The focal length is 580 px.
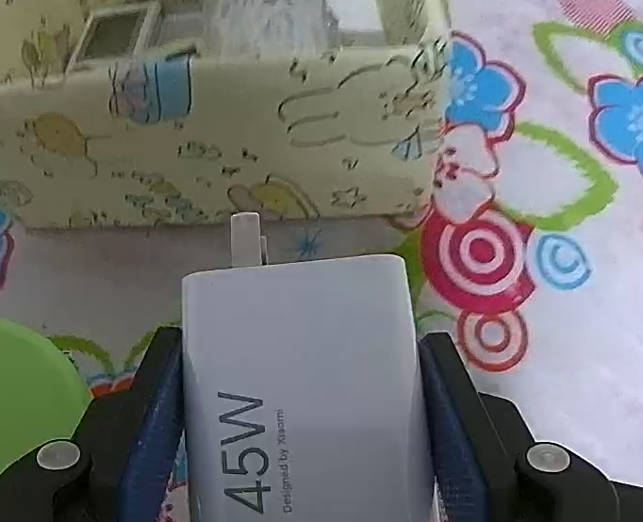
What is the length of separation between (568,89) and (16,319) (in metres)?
0.304

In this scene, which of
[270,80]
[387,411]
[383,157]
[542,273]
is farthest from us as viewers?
[542,273]

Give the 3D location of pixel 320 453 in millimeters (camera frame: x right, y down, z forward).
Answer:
(0, 35, 100)

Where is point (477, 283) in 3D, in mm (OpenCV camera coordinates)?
(66, 10, 240)

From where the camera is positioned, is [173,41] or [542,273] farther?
[173,41]

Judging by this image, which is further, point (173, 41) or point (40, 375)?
point (173, 41)

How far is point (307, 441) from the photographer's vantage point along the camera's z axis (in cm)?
10.1

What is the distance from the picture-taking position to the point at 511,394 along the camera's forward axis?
0.711ft

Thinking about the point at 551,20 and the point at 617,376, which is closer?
the point at 617,376

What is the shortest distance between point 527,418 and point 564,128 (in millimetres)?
149

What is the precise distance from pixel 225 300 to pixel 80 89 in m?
0.104

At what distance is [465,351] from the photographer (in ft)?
0.739

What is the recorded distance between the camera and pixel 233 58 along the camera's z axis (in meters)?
0.170

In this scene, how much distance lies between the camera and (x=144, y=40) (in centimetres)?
28.1

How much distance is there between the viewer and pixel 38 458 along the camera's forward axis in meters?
0.077

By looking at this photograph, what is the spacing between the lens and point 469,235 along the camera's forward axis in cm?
25.0

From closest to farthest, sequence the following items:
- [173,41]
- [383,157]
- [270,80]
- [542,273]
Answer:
[270,80]
[383,157]
[542,273]
[173,41]

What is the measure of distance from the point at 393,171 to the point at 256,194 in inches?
2.16

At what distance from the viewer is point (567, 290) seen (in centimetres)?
23.4

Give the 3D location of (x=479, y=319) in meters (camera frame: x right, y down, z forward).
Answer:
(0.065, 0.025, 0.232)

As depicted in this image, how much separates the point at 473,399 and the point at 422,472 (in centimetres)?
1.7

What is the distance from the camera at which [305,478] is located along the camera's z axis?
0.099 metres

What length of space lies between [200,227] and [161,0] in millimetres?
145
